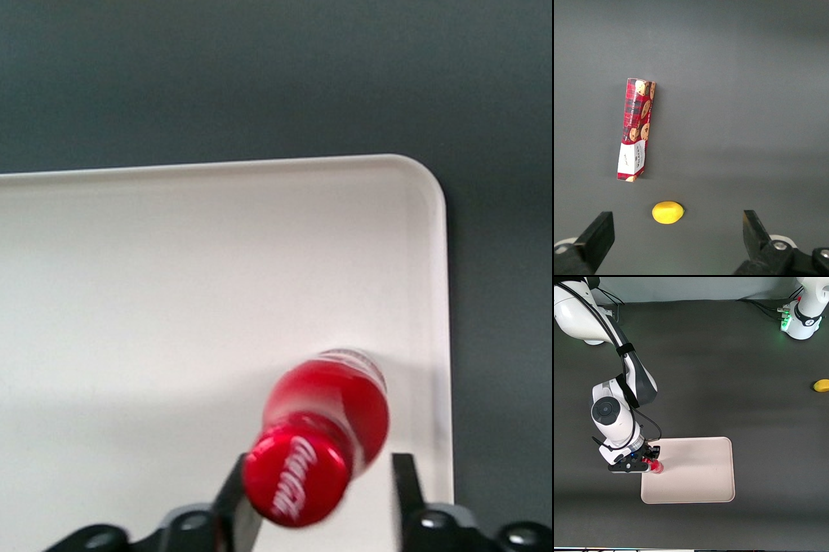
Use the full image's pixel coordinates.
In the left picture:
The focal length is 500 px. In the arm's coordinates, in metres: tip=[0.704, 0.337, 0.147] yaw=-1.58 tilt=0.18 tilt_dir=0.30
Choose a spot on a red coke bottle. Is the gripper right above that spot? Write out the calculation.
Red coke bottle: at (326, 410)
Going straight down, the gripper lands at: (320, 479)
Error right in the picture ~ 0.005 m
Error up in the picture ~ 0.024 m
Picture right, in the arm's axes = (cos(yaw), sin(yaw)) = (cos(-1.58), sin(-1.58)) = (-0.009, -1.000)
Picture up, in the arm's axes = (-sin(yaw), cos(yaw)) = (1.000, -0.009)
Move = error right * picture right + error up * picture up = 0.005 * (-0.009, -1.000) + 0.024 * (1.000, -0.009) = (0.024, -0.005) m
Target = tip + move = (0.704, 0.337) + (0.024, -0.005) = (0.728, 0.332) m
Distance to move = sqrt(0.024**2 + (-0.005)**2) = 0.025 m
Lined up (within 0.02 m)? 0.025 >= 0.02, so no
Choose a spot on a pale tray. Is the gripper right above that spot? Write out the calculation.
Pale tray: at (127, 320)
Going straight down, the gripper lands at: (320, 479)
Error right in the picture ~ -0.143 m
Error up in the picture ~ 0.055 m
Picture right, in the arm's axes = (cos(yaw), sin(yaw)) = (cos(-1.58), sin(-1.58)) = (-0.009, -1.000)
Picture up, in the arm's axes = (-sin(yaw), cos(yaw)) = (1.000, -0.009)
Move = error right * picture right + error up * picture up = -0.143 * (-0.009, -1.000) + 0.055 * (1.000, -0.009) = (0.056, 0.143) m
Target = tip + move = (0.704, 0.337) + (0.056, 0.143) = (0.760, 0.480) m
Distance to move = sqrt(0.056**2 + 0.143**2) = 0.154 m
Lined up (within 0.02 m)? 0.154 >= 0.02, so no
